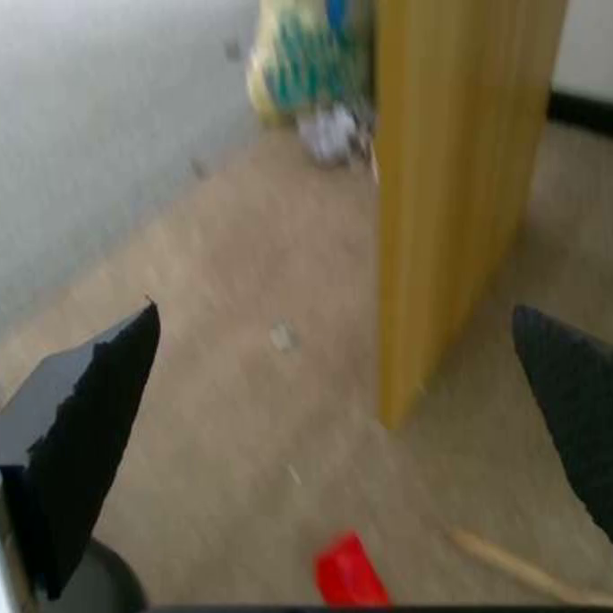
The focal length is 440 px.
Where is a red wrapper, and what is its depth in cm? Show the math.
Location: (351, 567)
Edge pixels: (320, 593), (373, 566)
Size in the image = √((373 - 320)² + (593 - 566)²) = 59 px
Physical size ≈ 5.7 cm
Distance = focal length × physical size / size in the image = 440 × 5.7 / 59 = 42.5 cm
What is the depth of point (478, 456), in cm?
50.6
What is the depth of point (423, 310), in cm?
45.7
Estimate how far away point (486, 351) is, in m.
0.59
